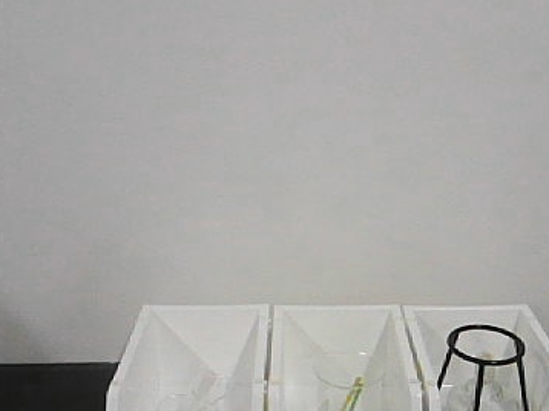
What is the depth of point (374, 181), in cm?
91.9
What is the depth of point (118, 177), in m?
0.904
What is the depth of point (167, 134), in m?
0.887
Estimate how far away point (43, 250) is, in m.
0.947
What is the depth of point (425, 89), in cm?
87.4
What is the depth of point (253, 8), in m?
0.836
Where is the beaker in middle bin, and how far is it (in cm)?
(341, 388), 93.7 cm
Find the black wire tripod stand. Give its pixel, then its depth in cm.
(470, 327), 91.4 cm
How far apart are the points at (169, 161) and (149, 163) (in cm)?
2.4
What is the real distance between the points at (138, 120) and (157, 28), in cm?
10.6
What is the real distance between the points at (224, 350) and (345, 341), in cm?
15.0
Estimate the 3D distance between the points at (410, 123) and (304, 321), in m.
0.267
